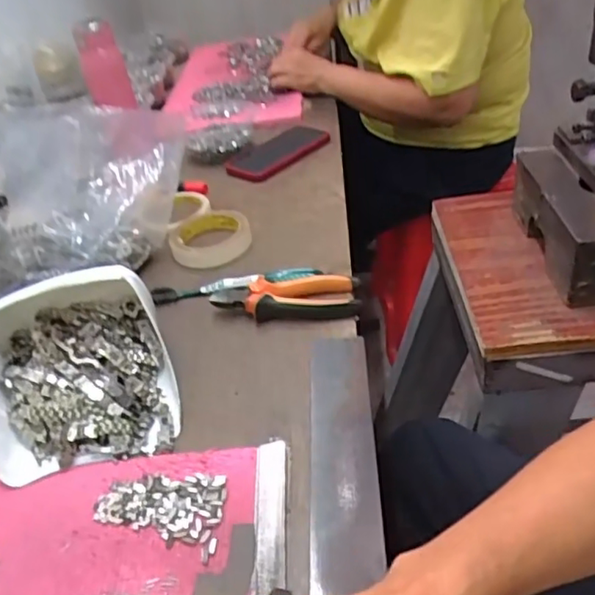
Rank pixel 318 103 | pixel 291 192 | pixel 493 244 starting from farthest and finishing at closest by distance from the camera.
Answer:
pixel 318 103
pixel 291 192
pixel 493 244

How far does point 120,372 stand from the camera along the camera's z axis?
20.14 inches

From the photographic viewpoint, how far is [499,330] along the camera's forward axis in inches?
23.26

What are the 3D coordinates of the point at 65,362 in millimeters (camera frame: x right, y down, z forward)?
(-197, 55, 499)

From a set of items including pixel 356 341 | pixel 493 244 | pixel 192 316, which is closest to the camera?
pixel 356 341

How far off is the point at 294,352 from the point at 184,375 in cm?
10.2

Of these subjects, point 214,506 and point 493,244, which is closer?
point 214,506

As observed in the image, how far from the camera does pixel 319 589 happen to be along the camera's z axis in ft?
1.21

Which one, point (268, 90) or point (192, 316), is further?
point (268, 90)

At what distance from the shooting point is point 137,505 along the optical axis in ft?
1.39

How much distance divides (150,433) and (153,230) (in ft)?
1.14

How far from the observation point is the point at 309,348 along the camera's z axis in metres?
0.54

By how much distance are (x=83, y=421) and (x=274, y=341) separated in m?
0.19

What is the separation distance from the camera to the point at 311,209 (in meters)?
0.76

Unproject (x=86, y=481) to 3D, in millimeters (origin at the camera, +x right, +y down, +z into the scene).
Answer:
(-163, 142, 455)

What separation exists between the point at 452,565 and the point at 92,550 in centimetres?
24.7

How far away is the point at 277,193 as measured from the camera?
80.9 centimetres

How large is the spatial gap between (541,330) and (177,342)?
1.172 ft

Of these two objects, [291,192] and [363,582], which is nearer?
[363,582]

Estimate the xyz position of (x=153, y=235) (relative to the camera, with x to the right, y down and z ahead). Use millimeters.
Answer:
(-186, -80, 760)

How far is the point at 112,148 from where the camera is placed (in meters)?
0.68

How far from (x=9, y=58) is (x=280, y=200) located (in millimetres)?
484

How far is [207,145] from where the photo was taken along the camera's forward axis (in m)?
0.93
